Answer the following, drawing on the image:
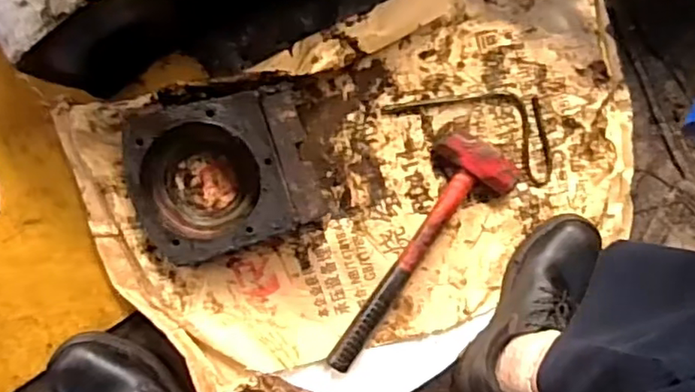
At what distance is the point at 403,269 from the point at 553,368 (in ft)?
0.71

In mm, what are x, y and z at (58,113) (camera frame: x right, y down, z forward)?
(-312, -88, 714)

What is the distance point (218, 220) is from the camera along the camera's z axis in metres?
0.73

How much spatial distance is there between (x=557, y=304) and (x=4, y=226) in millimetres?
646

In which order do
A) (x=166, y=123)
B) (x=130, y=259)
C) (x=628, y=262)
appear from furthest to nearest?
1. (x=130, y=259)
2. (x=166, y=123)
3. (x=628, y=262)

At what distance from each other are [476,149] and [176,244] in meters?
0.36

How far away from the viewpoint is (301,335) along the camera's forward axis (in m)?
0.74

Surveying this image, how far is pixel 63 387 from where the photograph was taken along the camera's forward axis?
2.380 feet

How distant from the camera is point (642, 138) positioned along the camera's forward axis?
2.442 ft

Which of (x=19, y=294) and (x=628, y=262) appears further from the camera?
(x=19, y=294)

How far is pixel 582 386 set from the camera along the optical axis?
1.741 feet

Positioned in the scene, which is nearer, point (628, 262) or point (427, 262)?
point (628, 262)

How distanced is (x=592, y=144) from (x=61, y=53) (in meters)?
0.59

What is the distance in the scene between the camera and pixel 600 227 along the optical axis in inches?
29.05

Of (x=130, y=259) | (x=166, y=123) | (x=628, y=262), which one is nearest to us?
(x=628, y=262)

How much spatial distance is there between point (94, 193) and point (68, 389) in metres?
0.23

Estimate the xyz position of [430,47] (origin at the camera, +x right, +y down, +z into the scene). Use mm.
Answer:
(103, -178, 730)

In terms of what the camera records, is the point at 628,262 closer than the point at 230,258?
Yes

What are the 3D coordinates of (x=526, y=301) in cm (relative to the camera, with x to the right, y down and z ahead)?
(21.5, 12.6, 68.7)

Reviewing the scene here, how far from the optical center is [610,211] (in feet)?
2.40

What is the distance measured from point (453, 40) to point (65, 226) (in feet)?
1.66

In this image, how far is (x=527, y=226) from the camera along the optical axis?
746 millimetres

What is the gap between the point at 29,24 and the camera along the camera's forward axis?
1.805ft
